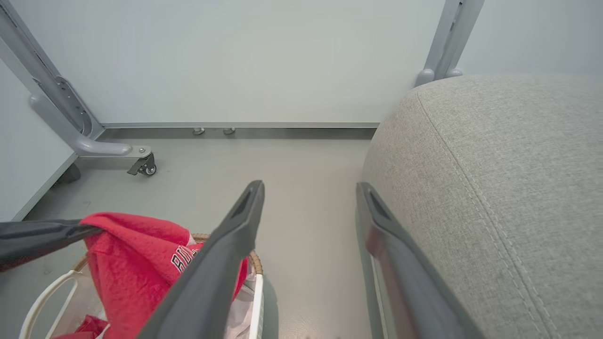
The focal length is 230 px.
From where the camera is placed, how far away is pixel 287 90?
61.7cm

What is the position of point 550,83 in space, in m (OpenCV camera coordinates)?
(0.304, -0.104, 0.265)

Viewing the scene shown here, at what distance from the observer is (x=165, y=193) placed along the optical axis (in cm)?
62.0

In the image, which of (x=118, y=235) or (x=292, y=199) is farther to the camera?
(x=292, y=199)

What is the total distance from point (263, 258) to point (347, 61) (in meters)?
0.49

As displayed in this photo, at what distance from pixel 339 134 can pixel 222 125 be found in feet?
1.23

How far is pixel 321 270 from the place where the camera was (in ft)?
1.52

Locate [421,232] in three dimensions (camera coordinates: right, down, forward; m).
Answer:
(0.118, 0.062, 0.224)

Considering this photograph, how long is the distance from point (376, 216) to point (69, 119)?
2.928 ft

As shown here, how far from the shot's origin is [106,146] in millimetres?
616

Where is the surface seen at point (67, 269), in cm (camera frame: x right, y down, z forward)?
(-51.8, 22.3, 48.3)

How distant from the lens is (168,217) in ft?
1.86

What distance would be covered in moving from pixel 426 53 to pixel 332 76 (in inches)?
8.80

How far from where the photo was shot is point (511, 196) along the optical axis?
17.8 centimetres

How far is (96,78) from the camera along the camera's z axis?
603mm

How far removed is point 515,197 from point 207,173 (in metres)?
0.66

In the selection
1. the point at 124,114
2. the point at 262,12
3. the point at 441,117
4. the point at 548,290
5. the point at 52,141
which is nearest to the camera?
the point at 548,290

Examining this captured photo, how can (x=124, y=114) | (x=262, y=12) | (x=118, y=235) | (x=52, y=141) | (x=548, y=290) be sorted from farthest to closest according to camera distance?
(x=124, y=114), (x=52, y=141), (x=262, y=12), (x=118, y=235), (x=548, y=290)

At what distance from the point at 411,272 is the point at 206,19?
2.006ft

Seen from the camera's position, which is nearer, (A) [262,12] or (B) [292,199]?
(A) [262,12]

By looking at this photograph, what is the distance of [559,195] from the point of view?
163mm

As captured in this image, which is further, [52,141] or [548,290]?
[52,141]

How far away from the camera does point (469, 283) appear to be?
0.17 m
